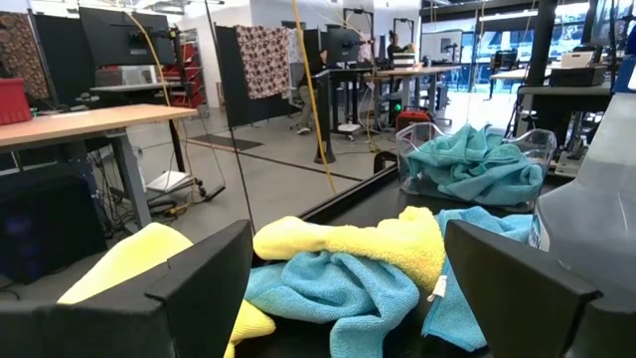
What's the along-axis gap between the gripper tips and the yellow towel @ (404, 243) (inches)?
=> about 7.3 in
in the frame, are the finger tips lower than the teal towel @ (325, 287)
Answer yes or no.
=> no
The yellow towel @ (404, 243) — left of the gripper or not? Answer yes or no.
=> no
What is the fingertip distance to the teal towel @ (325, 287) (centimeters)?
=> about 21.4 cm
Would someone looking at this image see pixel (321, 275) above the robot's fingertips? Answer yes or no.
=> no
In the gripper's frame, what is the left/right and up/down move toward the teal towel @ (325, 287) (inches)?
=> left 0.2 in, then down 5.7 in
